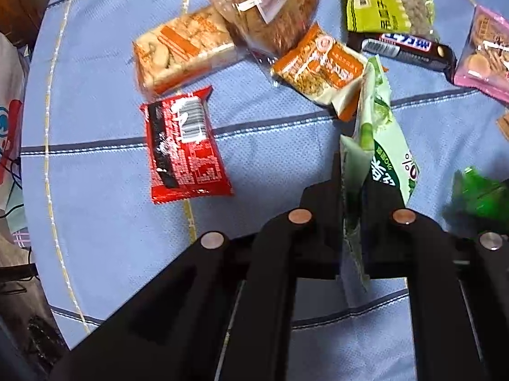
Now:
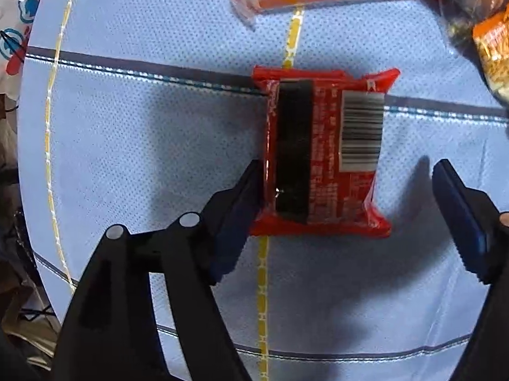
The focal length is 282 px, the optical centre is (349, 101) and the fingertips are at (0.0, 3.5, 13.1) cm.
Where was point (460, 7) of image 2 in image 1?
[271, 56]
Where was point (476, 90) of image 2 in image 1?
[299, 104]
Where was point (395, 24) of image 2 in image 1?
[233, 80]
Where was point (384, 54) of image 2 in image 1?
[230, 101]
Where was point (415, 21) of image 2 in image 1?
[246, 74]
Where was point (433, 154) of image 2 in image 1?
[281, 152]
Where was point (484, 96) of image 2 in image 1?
[307, 106]
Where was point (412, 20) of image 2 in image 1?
[244, 74]
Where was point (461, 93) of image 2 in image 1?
[287, 109]
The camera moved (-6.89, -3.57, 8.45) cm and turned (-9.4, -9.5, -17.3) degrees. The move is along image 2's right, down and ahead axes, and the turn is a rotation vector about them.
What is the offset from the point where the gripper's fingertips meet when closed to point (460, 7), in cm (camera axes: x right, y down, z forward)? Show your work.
Same point in image 1: (271, 56)
Lens distortion: too large to triangulate
Depth ≈ 13.9 cm
Right of the camera ≈ 6.0 cm
Down from the camera ≈ -5.1 cm
From the fingertips = (right, down, depth) − fingertips = (6.0, -5.1, 13.9) − (0.0, 3.5, 13.1) = (6.0, -8.6, 0.8) cm
Between the fingers? no
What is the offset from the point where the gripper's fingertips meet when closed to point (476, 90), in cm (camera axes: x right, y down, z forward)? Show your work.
Same point in image 1: (299, 104)
Lens distortion: too large to triangulate
Depth ≈ 14.6 cm
Right of the camera ≈ 7.1 cm
Down from the camera ≈ -0.6 cm
From the fingertips = (right, down, depth) − fingertips = (7.1, -0.6, 14.6) − (0.0, 3.5, 13.1) = (7.1, -4.1, 1.5) cm
Between the fingers? no
